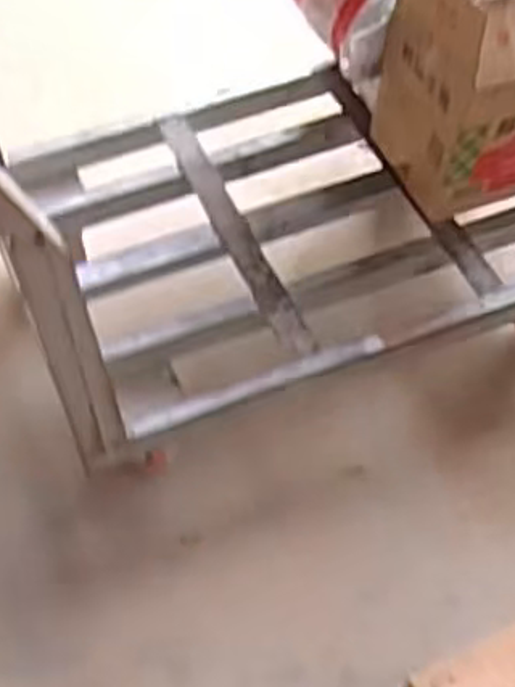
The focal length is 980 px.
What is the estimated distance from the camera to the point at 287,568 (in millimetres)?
1456

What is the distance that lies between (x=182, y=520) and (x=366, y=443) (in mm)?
326

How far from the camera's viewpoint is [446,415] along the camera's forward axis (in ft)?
5.29

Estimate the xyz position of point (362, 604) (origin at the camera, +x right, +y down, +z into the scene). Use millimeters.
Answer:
(158, 390, 1442)

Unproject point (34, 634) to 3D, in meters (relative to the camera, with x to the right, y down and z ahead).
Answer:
(-0.326, 0.426, 1.378)

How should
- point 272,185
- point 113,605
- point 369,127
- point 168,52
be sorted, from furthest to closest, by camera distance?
point 168,52, point 272,185, point 369,127, point 113,605

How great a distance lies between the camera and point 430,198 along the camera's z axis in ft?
5.28

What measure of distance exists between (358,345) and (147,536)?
1.415 feet

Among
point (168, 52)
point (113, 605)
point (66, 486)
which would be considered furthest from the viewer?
point (168, 52)

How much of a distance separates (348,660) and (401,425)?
1.319ft

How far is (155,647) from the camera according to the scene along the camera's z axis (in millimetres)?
1364

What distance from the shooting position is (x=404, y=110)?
162.2 cm

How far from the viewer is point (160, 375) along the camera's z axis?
145.5 cm

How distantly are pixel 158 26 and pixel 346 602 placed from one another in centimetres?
139.6

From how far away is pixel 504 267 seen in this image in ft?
5.51

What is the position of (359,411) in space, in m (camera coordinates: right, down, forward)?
(0.166, 0.112, 1.608)

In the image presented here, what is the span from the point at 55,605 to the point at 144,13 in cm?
140.6

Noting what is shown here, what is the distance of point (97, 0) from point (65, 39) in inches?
4.50

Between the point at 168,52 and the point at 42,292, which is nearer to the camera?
the point at 42,292

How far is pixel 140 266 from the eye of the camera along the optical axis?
1.59m

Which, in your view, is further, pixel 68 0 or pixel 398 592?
pixel 68 0

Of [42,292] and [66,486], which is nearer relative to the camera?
[42,292]

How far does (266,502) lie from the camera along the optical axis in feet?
4.93
